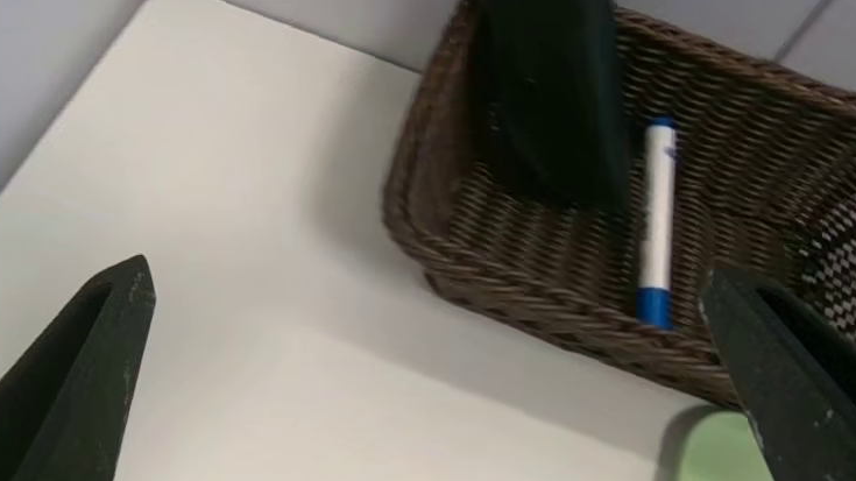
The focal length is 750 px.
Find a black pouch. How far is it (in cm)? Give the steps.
Location: (550, 52)
Edges: (491, 60), (615, 42)
Size in the image = √((615 − 491)² + (60 − 42)²) = 125 px
Actual size ≈ 6.5 cm
Depth = focal length × actual size / size in the image = 750 × 6.5 / 125 = 39.0 cm
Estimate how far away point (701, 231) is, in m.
0.49
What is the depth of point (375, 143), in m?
0.50
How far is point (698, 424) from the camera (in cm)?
42.9
